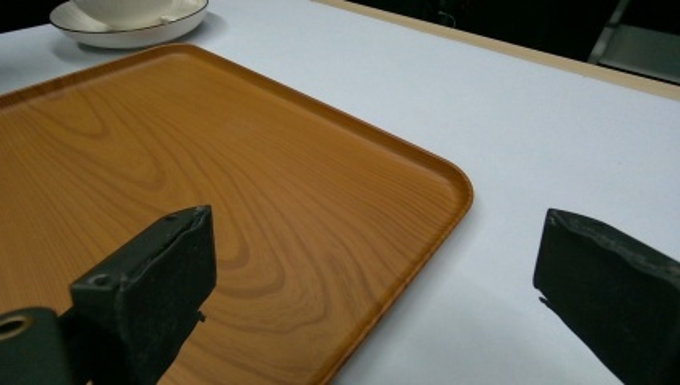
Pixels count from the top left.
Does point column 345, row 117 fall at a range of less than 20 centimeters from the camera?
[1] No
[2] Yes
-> [1] No
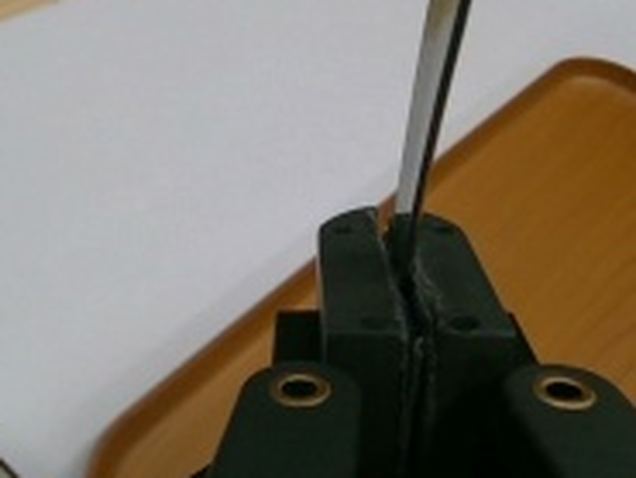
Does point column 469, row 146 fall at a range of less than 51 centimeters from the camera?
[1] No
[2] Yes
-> [2] Yes
